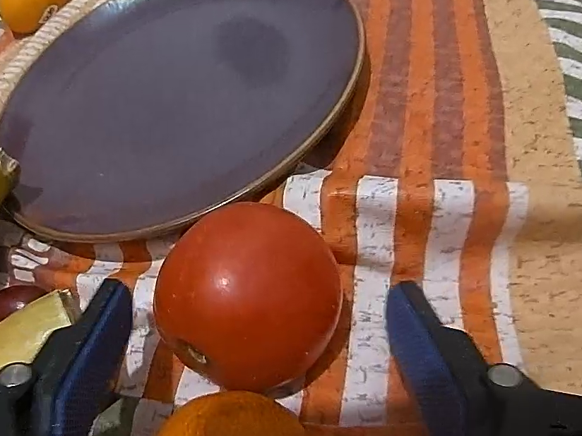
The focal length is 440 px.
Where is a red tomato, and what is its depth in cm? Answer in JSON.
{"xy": [247, 291], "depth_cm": 8.8}
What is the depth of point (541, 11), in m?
0.197
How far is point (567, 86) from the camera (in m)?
0.163
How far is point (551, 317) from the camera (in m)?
0.115
